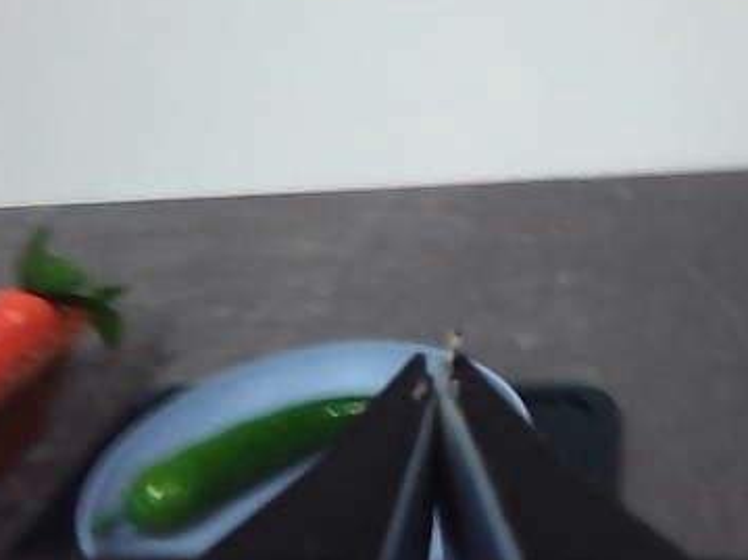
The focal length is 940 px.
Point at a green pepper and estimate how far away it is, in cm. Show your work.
Location: (178, 490)
Opposite edges: (99, 530), (367, 395)
Size in pixels = √((367 − 99)² + (530 − 395)²) = 300 px
True size ≈ 13.4 cm
Distance from the camera = focal length × true size ÷ size in pixels = 940 × 13.4 ÷ 300 = 42.0 cm
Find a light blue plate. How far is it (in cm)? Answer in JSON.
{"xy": [276, 382], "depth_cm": 49.9}
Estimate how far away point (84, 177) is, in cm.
86.3
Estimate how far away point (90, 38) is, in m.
0.806
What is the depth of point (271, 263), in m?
0.698
